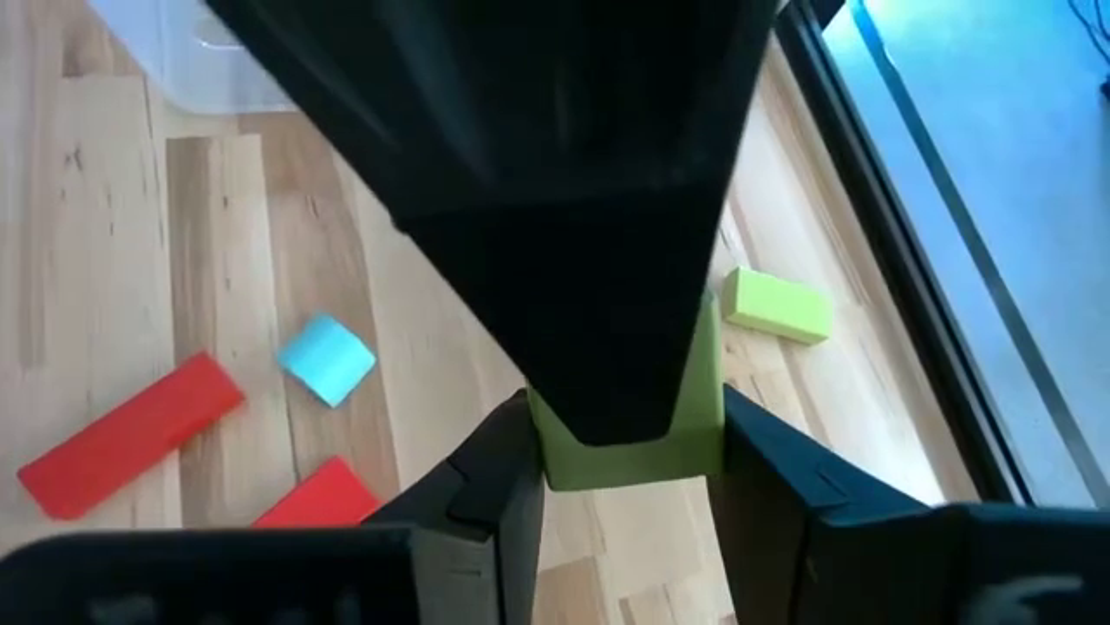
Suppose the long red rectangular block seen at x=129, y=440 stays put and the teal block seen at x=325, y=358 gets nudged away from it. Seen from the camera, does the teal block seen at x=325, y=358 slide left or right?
right
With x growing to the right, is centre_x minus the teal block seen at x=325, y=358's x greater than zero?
yes
